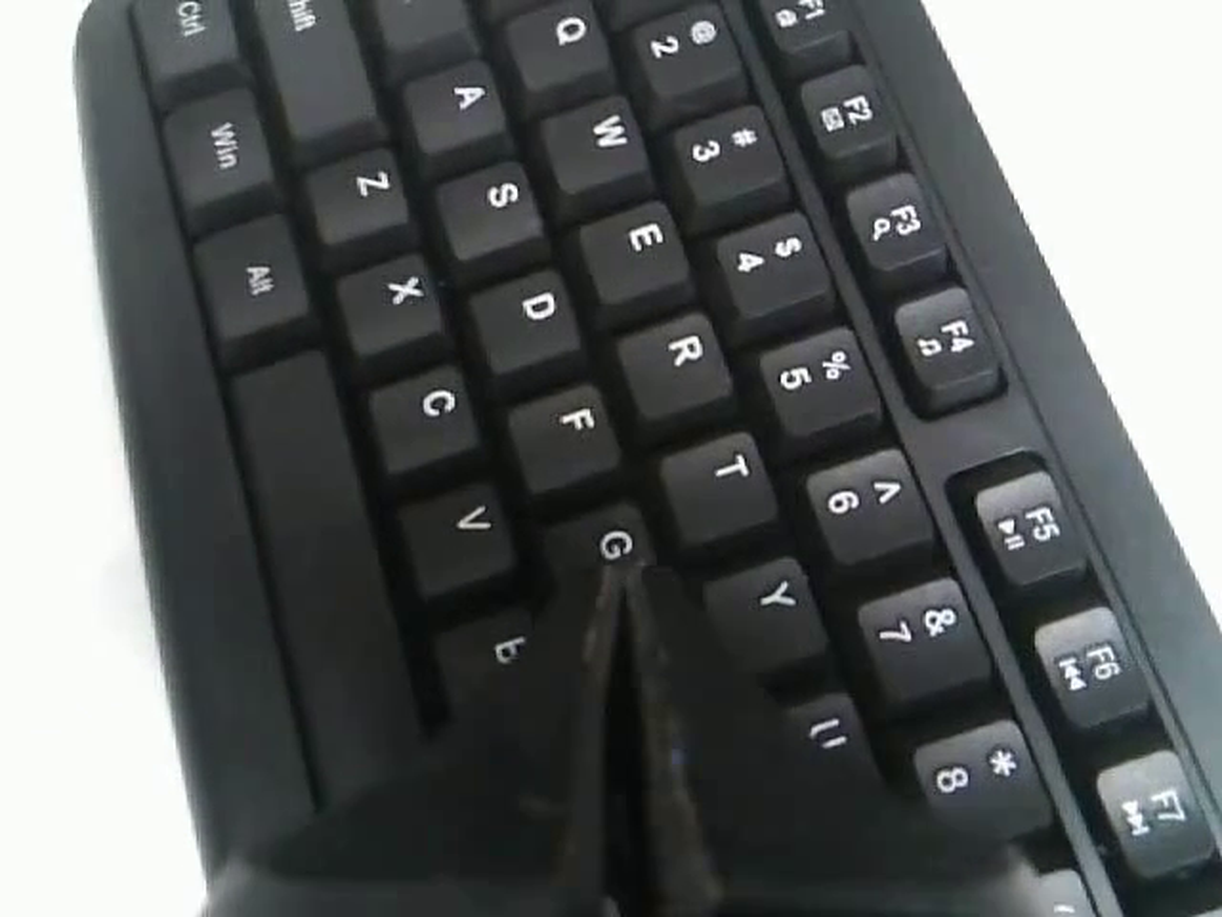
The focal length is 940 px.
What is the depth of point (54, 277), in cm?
16.5
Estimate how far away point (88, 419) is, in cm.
15.9
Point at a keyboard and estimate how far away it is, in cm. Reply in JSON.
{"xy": [503, 295], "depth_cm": 14.1}
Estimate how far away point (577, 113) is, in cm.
14.6
